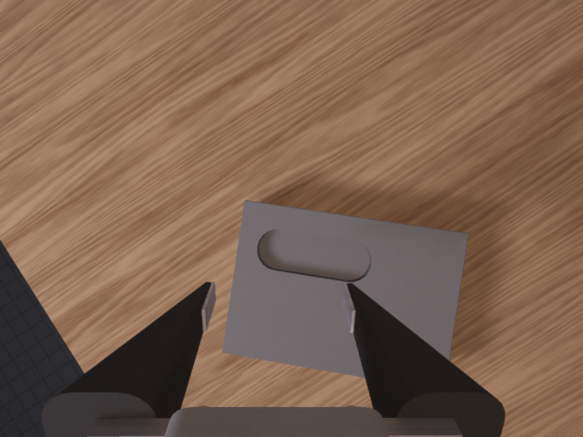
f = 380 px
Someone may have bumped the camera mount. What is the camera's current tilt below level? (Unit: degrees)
86°.

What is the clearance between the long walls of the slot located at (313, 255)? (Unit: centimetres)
2.7cm.

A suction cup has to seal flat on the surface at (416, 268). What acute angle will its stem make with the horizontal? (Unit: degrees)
90°.

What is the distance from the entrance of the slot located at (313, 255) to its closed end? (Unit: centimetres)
0.8cm.

